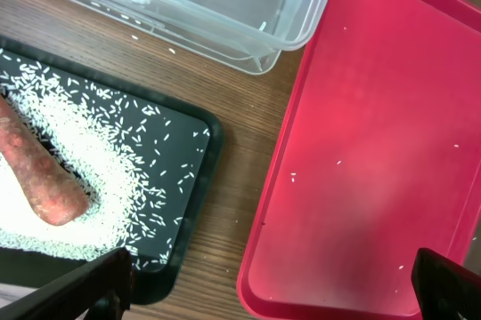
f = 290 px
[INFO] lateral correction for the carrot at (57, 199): Left by 0.175 m
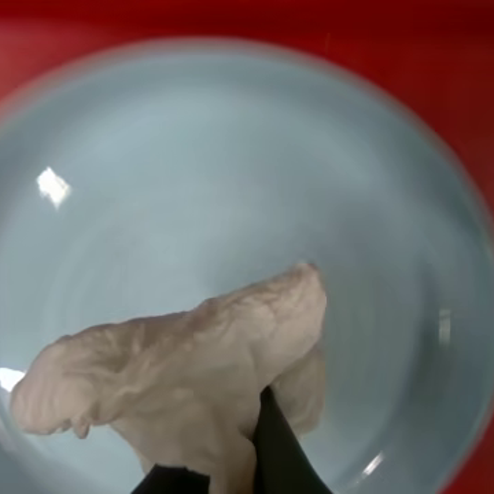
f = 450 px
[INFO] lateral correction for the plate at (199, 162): Left by 0.010 m
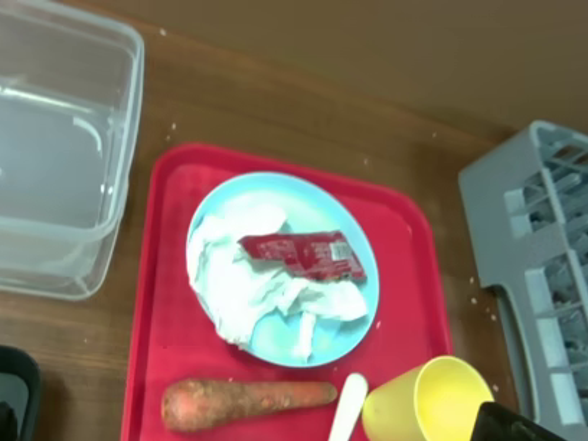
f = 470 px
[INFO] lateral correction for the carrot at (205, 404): Left by 0.030 m
